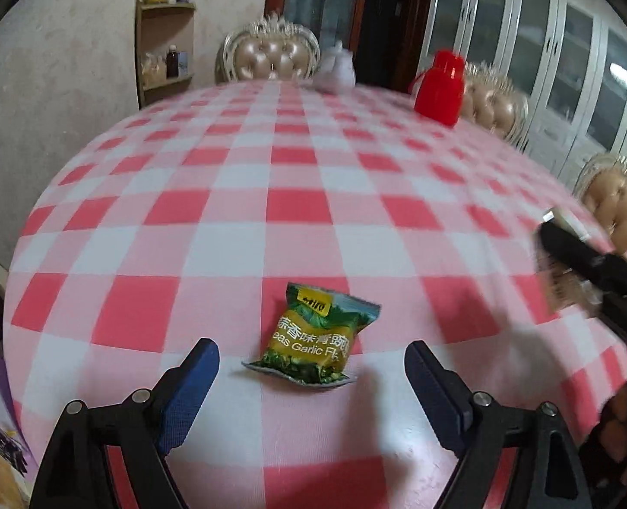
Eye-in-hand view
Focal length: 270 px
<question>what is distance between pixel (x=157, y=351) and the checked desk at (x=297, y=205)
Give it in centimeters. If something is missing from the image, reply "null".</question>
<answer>16.7 centimetres</answer>
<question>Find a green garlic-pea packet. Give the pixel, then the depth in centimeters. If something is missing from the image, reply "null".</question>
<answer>(x=315, y=339), 12.6 centimetres</answer>
